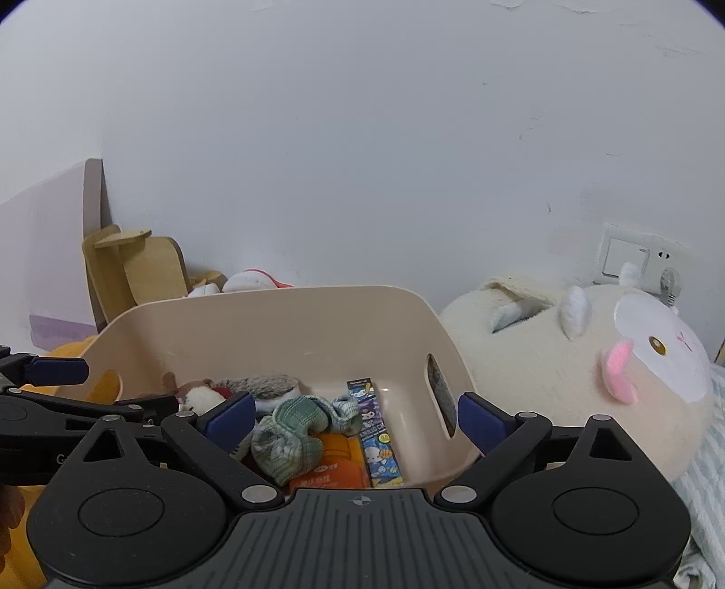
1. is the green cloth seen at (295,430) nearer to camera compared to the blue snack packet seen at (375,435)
yes
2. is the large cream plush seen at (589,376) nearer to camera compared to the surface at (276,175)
yes
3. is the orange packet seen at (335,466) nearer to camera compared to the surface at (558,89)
yes
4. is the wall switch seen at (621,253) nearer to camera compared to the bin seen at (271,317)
no
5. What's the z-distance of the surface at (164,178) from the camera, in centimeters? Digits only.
41.7
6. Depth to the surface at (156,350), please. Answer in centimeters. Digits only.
30.2
